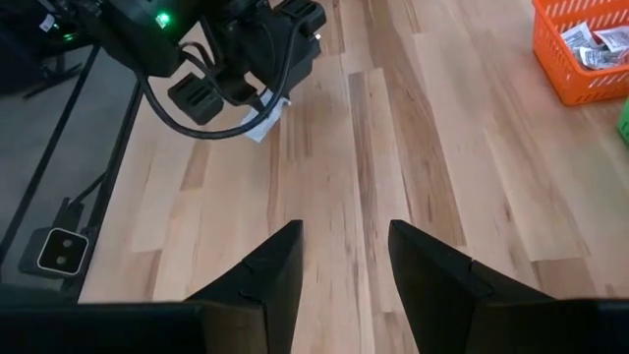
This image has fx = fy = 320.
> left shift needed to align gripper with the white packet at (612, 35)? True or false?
False.
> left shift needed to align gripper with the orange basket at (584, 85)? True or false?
False.
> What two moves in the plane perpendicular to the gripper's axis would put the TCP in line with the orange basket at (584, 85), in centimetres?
22.0 cm to the right, 3.4 cm up.
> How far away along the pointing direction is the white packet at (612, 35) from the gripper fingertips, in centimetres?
Roughly 25.6 cm.
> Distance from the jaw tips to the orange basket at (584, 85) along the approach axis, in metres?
Roughly 0.191 m.
